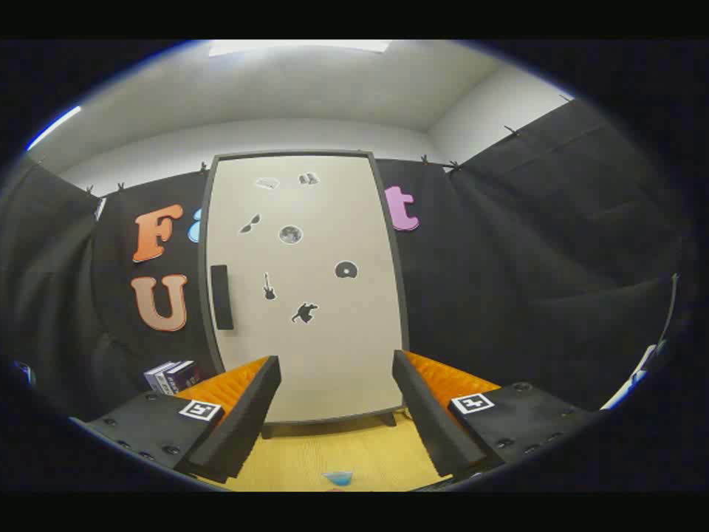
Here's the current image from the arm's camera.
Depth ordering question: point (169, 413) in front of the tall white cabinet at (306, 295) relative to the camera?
yes
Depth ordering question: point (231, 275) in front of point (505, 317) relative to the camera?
yes
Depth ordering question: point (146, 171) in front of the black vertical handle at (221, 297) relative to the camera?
no
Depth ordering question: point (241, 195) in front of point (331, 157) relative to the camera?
yes
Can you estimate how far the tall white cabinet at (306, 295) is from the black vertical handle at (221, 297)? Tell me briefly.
Best guess: 0.158 m.
